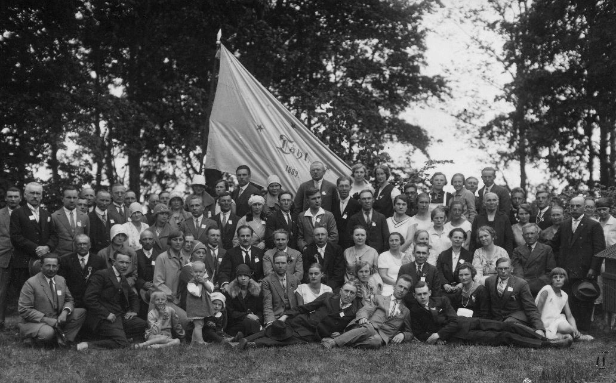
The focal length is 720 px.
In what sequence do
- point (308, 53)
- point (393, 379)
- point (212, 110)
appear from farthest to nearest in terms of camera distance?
1. point (308, 53)
2. point (212, 110)
3. point (393, 379)

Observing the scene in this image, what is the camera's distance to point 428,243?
974cm

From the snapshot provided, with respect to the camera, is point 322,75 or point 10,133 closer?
point 10,133

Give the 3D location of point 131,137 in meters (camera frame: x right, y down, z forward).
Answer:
(-4.58, -1.40, 18.62)

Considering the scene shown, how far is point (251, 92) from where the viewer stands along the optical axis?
11867 mm

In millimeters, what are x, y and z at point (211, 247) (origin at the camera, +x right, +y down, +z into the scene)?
(-1356, 788, 10016)

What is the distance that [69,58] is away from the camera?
17.5 meters

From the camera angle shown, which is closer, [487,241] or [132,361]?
[132,361]

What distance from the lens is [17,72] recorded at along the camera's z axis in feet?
54.5

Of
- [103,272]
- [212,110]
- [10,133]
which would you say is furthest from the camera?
[10,133]

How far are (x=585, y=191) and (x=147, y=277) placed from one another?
378 inches

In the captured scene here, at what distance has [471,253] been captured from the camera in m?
9.77

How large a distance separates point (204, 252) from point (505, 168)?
1737 cm

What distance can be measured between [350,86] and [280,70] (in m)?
2.00

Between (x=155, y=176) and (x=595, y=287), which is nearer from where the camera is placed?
(x=595, y=287)

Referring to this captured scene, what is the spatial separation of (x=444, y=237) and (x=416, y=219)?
0.54 m

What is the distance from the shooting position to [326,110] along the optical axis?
18266 mm

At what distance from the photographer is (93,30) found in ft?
61.1

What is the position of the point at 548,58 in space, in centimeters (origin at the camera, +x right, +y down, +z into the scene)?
(710, -393, 2119)

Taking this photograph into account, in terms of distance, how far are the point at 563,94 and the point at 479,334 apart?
1468cm

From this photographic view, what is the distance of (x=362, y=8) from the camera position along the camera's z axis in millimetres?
19484

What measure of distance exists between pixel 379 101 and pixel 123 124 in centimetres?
690

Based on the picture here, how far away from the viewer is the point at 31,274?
9.81m
